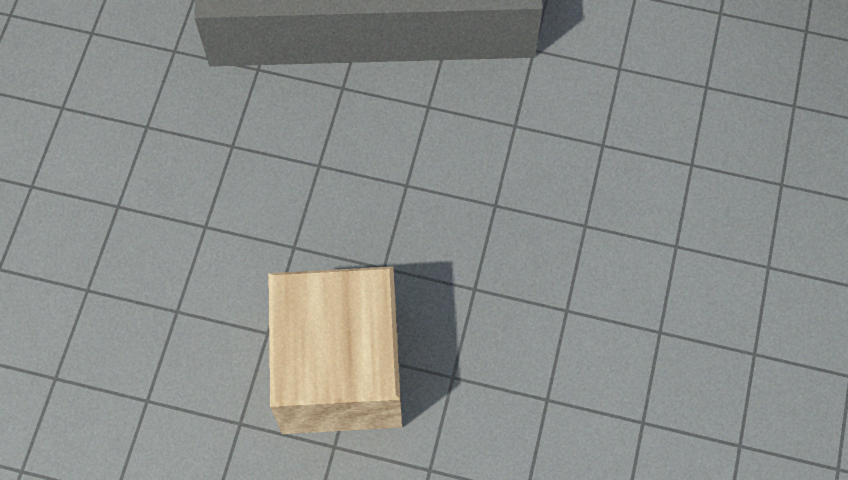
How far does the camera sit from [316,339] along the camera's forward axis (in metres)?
0.341

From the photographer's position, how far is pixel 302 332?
0.342 metres

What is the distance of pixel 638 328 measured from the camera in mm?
375

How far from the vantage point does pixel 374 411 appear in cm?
34.6

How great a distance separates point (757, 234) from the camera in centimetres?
38.6

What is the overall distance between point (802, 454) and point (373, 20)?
173 millimetres

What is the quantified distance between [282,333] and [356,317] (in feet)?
0.064

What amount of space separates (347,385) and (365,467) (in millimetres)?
35

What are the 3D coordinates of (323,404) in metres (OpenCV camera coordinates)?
(-0.026, 0.042, 0.336)

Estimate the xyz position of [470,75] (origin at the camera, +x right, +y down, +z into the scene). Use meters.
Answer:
(0.014, -0.051, 0.406)

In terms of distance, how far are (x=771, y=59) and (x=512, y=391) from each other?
0.134 m

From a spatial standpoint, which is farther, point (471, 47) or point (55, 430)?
point (471, 47)

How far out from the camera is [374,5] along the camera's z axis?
0.382 m

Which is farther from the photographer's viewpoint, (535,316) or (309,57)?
(309,57)

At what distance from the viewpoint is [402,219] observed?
1.273 ft

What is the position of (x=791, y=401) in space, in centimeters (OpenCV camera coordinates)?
(10.2, 4.5, 36.7)

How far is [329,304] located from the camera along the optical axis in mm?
344

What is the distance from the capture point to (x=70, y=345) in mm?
373

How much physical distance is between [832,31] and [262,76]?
0.178 metres
